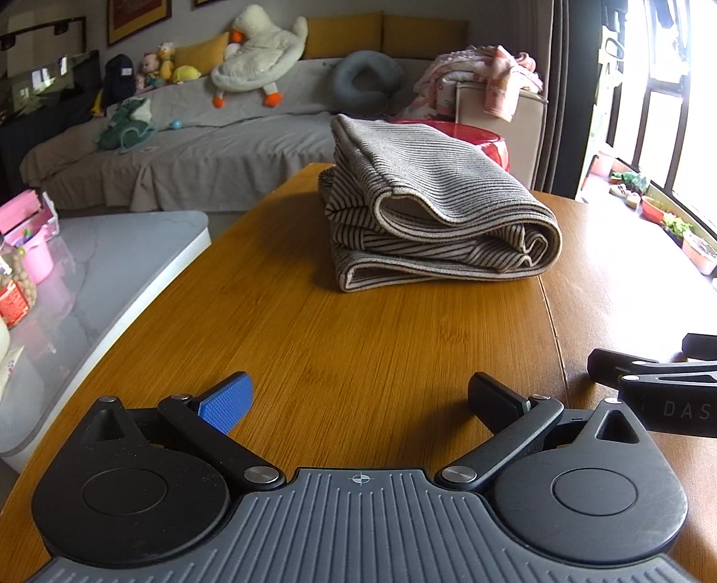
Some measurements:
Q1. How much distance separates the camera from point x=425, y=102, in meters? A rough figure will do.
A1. 0.84 meters.

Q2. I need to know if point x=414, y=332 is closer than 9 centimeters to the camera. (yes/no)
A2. No.

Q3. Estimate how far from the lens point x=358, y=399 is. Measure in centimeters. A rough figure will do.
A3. 16 centimeters.

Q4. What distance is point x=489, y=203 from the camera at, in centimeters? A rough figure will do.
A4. 21 centimeters.

